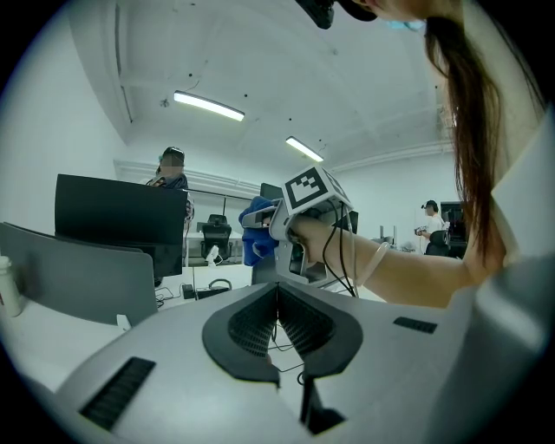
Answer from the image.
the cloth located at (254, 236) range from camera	0.23 m
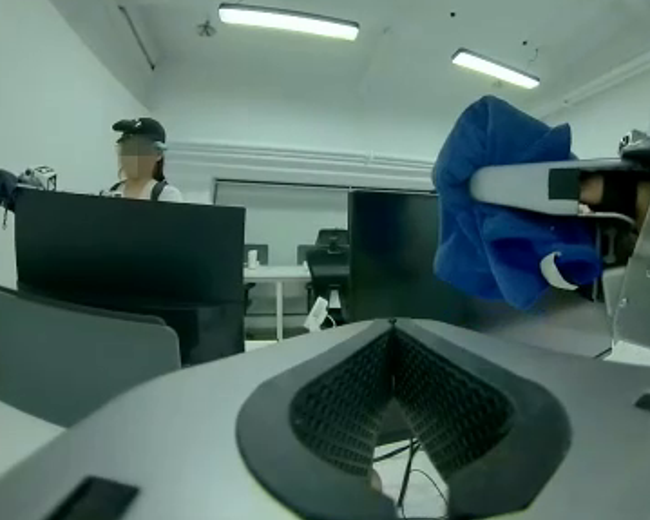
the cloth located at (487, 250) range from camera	0.17 m
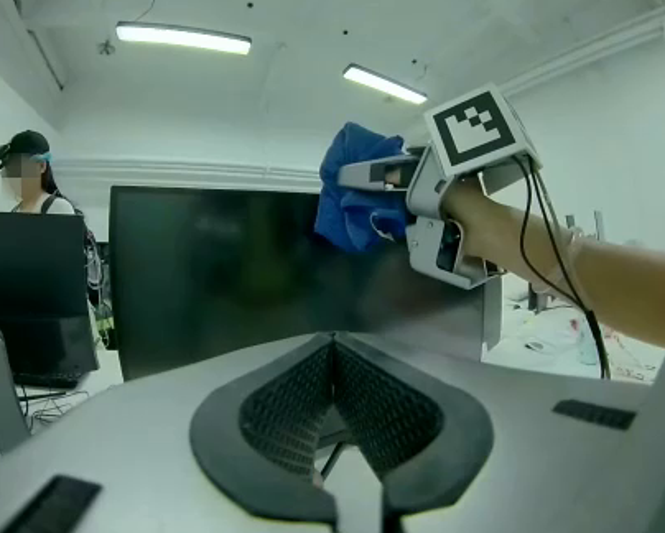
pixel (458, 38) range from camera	1.96 m
